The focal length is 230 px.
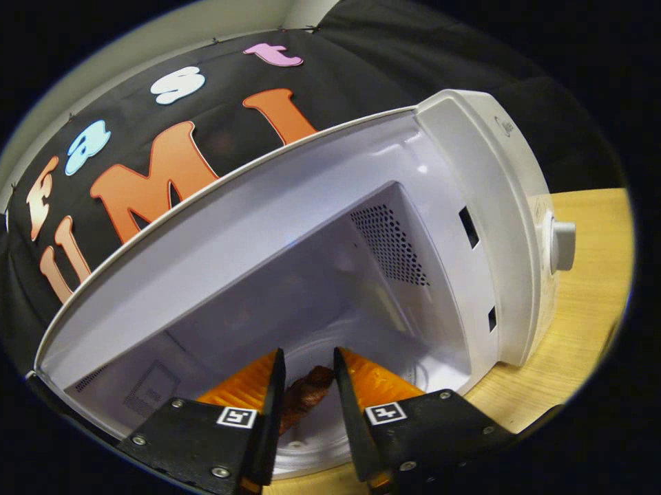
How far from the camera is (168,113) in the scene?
415 millimetres

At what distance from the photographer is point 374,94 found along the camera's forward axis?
27.55 inches

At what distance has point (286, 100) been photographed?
559mm

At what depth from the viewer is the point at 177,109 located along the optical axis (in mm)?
425

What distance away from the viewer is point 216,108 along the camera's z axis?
1.552 feet

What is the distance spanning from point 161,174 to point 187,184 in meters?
0.090

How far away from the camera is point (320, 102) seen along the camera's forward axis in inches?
23.81

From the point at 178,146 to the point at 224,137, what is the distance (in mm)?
135

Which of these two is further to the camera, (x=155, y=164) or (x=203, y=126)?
(x=203, y=126)

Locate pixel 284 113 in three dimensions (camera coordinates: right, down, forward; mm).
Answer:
(-126, -474, 556)

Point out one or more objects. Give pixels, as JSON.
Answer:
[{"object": "round glass turntable", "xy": [315, 447]}, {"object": "white box-shaped microwave oven", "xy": [480, 206]}]

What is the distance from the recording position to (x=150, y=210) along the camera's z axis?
16.17 inches

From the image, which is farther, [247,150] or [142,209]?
[247,150]

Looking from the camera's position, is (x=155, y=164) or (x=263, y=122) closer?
(x=155, y=164)

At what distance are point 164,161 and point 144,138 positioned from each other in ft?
0.494

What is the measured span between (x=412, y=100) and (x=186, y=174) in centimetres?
104.3

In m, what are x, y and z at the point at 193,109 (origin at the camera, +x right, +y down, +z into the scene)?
(-0.394, -0.488, 0.446)

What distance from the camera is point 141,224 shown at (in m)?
0.402
